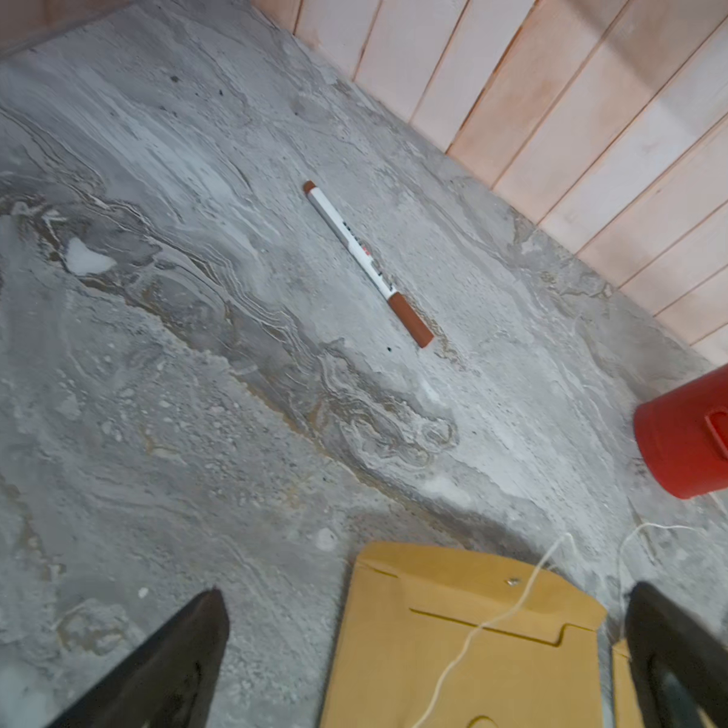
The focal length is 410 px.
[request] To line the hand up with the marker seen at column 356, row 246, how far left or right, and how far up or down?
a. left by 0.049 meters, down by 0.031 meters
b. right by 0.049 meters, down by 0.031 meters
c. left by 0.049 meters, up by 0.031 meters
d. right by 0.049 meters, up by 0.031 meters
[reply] c
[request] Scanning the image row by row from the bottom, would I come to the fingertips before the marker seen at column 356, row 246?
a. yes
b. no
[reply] a
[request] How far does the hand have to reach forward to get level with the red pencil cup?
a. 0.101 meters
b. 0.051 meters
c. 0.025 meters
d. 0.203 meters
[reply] d
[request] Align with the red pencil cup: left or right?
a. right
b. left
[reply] a
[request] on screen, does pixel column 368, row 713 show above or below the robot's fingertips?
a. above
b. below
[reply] b
